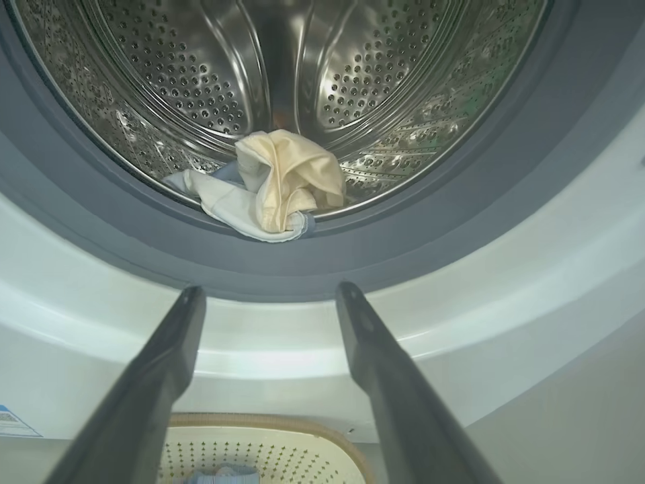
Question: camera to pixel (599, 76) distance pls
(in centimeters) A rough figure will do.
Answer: approx. 16 cm

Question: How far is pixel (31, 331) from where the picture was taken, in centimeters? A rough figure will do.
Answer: approx. 19 cm

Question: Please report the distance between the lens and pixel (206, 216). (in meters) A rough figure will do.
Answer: approx. 0.24 m

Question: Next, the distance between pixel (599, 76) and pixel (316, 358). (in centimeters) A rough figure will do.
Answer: approx. 25 cm

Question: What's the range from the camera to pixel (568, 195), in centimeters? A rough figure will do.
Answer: approx. 20 cm

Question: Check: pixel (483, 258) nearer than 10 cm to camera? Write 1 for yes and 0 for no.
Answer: 0

